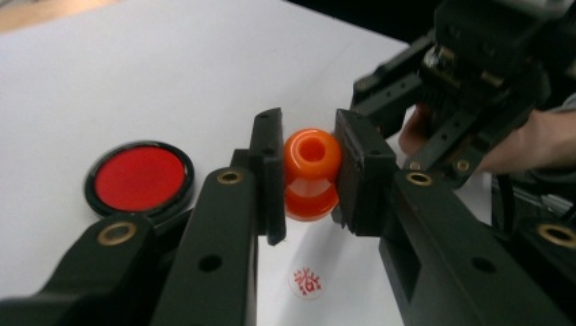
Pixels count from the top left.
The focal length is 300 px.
**Under 70 millimetres from the camera, the small orange stamp at pixel (311, 174)?**
No

**What is the depth value of the surface at (98, 152)?**
222 millimetres

**Using depth, how far is the small orange stamp at pixel (311, 174) from the surface at (98, 152)?**
198 millimetres

**Order the surface at (410, 25) and the surface at (16, 211) by distance to the camera: which is closest?**
The surface at (16, 211)

**the depth at the surface at (266, 31)?**
404 millimetres

**Nearer to camera: the surface at (200, 60), or the surface at (507, 256)?**
The surface at (507, 256)

**What's the depth to the surface at (315, 304)?**
173 millimetres

